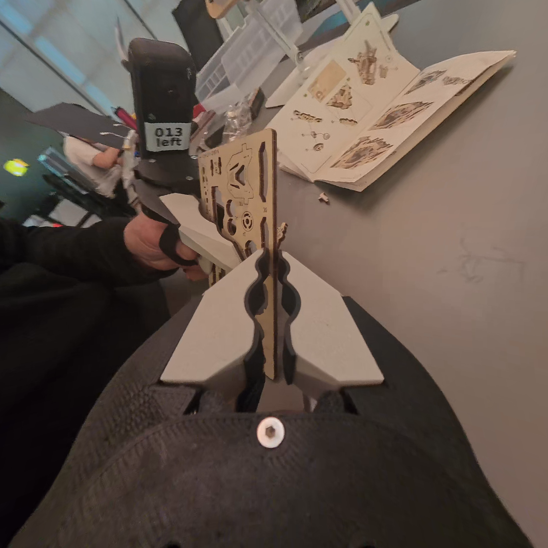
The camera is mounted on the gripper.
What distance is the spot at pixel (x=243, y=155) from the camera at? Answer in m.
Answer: 0.146
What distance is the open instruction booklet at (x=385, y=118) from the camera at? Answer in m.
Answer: 0.231
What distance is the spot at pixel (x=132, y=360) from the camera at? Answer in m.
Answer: 0.069
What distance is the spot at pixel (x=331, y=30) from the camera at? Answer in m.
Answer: 0.496
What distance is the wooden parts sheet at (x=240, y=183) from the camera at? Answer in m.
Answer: 0.153
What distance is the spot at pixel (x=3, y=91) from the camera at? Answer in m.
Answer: 2.449
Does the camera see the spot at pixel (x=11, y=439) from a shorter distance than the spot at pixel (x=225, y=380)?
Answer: Nope
